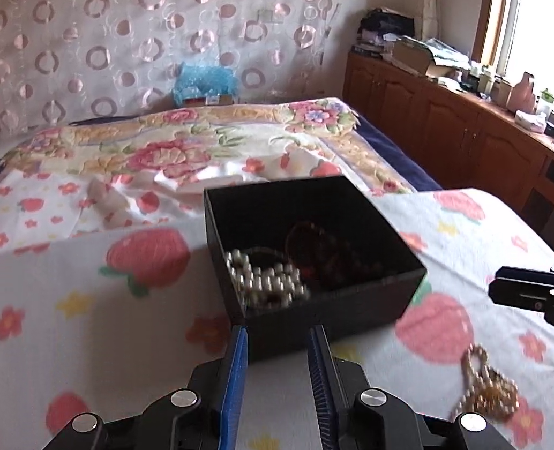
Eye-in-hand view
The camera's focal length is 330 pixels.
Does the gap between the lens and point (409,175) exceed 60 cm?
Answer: Yes
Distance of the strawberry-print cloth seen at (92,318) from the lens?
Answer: 21.3 cm
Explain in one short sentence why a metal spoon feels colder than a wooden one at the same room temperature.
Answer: Metal conducts heat away from your hand faster than wood does.
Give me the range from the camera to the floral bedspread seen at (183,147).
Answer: 107.4 cm
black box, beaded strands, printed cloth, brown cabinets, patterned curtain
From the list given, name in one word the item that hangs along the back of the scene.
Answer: Curtain
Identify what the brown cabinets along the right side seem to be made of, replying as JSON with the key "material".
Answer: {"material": "wood"}
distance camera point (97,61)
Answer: 152.4 cm
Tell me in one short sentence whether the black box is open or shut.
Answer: The black box is open at the top.
